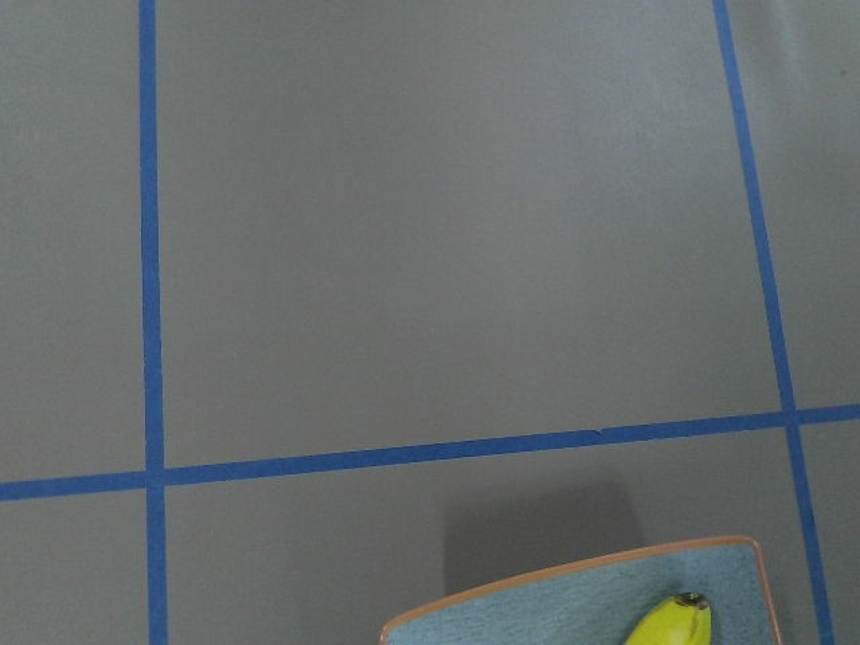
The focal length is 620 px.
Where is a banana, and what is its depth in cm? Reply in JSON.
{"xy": [679, 621], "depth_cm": 31.7}
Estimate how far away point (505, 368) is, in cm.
39.9
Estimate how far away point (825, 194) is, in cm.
44.7
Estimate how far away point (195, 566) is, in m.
0.360
